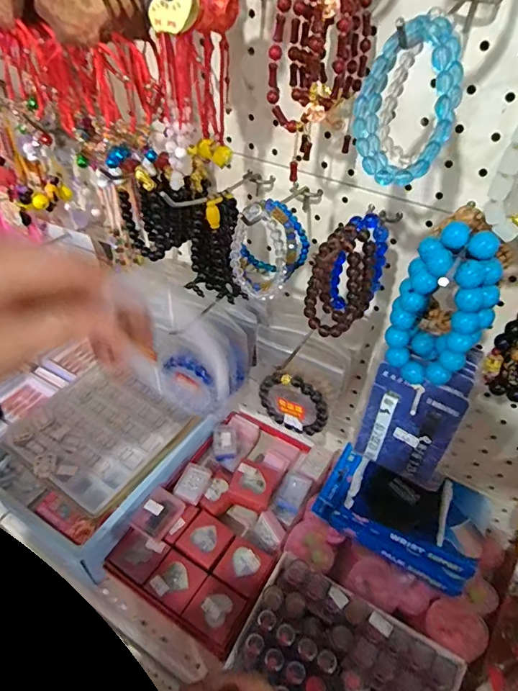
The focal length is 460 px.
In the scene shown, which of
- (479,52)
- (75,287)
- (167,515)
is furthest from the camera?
(167,515)

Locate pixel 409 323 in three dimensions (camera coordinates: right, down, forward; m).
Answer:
(0.103, -0.015, 0.316)

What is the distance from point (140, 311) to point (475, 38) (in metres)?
0.270

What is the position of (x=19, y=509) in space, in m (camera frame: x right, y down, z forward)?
(-0.284, 0.195, 0.545)

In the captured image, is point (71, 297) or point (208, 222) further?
point (208, 222)

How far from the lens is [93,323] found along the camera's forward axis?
8.20 inches

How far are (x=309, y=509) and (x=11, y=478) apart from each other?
372mm

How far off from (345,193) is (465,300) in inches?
6.45

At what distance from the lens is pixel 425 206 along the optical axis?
0.366 meters

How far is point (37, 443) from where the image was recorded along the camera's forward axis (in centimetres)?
57.8

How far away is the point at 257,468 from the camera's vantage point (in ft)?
1.937

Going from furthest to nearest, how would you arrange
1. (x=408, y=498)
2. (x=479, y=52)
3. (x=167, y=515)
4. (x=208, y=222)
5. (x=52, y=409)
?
(x=52, y=409)
(x=167, y=515)
(x=408, y=498)
(x=208, y=222)
(x=479, y=52)

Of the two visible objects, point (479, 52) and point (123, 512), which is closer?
point (479, 52)

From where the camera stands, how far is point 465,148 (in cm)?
32.7

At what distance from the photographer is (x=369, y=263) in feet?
1.101

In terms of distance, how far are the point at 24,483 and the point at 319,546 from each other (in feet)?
1.209

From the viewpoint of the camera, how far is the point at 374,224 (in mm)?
342

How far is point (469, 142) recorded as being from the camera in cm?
32.4

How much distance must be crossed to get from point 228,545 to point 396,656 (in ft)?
0.676

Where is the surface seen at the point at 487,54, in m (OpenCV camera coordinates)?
(0.144, -0.183, 0.290)

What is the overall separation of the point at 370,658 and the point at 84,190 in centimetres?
59.1

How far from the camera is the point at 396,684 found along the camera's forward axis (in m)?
0.421

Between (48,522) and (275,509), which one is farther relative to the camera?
(275,509)
